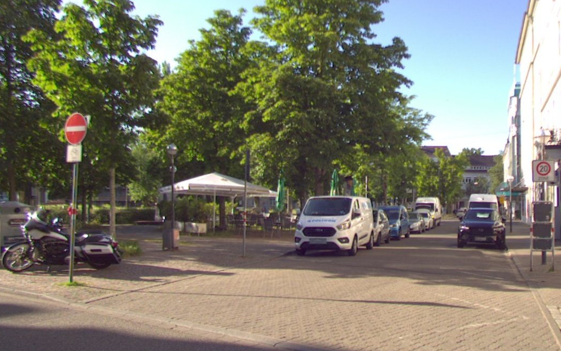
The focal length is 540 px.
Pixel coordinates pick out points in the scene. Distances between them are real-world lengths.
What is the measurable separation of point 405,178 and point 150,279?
131 feet

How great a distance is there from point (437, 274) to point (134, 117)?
31.3ft

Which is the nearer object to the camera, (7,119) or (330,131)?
(7,119)

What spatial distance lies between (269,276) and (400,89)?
1838 centimetres

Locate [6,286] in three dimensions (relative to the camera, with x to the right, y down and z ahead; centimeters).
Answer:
(-496, 200, 1055)

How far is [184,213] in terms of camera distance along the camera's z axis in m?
27.1

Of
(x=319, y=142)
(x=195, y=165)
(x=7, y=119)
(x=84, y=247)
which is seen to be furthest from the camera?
(x=195, y=165)

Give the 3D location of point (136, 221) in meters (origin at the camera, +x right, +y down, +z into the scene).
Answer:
(-9.55, 3.04, 37.91)

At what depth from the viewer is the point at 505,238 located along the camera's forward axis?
65.8ft

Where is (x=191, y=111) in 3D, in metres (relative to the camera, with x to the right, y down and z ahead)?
(-4.53, -3.20, 29.09)

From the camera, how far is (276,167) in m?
26.2

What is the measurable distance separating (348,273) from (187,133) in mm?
18589

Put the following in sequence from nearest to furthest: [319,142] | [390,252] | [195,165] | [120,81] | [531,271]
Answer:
[531,271], [120,81], [390,252], [319,142], [195,165]

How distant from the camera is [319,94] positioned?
81.9ft

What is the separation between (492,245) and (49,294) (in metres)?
17.0

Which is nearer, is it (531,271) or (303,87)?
(531,271)

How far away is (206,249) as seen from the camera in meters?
17.2

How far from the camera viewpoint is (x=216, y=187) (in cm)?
2543

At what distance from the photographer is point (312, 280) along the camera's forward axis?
10723mm

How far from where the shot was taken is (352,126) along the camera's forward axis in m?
25.3

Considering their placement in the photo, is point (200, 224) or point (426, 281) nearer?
point (426, 281)

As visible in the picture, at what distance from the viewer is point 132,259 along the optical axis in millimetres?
14248

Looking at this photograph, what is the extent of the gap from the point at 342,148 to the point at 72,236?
16933mm
